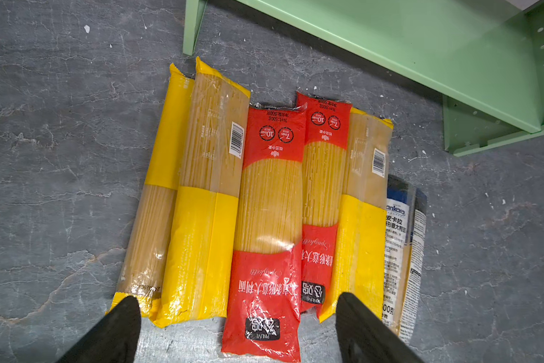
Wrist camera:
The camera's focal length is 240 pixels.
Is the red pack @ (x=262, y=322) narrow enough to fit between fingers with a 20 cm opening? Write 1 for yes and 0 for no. 1
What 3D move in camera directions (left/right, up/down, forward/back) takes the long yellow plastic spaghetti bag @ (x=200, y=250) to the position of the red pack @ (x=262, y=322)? right: 6.6 cm, down: 7.7 cm, forward: 1.3 cm
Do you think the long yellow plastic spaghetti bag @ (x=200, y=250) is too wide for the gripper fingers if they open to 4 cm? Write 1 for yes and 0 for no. 1
